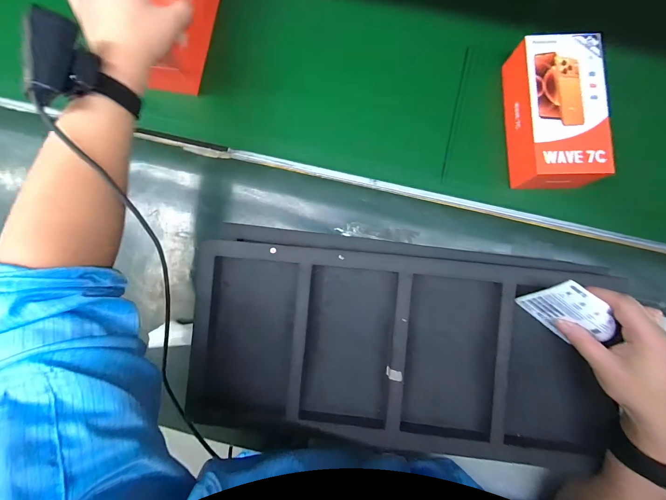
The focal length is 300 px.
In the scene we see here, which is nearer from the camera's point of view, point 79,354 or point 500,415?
point 79,354

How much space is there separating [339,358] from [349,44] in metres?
0.64

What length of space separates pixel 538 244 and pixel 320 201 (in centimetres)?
29.8

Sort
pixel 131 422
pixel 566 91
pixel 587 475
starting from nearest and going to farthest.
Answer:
pixel 131 422
pixel 587 475
pixel 566 91

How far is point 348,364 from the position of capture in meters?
0.37

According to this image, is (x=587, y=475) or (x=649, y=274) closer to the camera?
(x=587, y=475)

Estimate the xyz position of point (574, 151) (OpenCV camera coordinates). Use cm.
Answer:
(29.4, -12.0, 36.0)

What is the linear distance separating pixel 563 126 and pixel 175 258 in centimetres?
53.2

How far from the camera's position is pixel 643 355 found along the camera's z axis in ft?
0.90

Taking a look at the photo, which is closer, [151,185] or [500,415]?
[500,415]

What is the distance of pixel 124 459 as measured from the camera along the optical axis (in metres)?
0.20

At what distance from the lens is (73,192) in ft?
0.83

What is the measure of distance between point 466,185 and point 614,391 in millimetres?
328

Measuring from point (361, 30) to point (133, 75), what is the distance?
517 mm

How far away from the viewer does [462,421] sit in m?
0.35

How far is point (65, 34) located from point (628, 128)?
3.965 feet

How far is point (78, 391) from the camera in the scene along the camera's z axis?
0.661 feet

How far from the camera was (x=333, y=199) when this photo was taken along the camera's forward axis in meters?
0.41

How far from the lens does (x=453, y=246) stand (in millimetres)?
399

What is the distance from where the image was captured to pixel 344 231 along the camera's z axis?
40.9 cm

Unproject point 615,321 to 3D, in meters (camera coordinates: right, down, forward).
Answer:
(0.285, 0.072, 0.298)

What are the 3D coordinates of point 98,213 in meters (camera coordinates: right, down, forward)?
(-0.218, -0.034, 0.275)

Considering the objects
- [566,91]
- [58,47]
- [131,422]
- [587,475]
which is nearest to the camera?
[131,422]
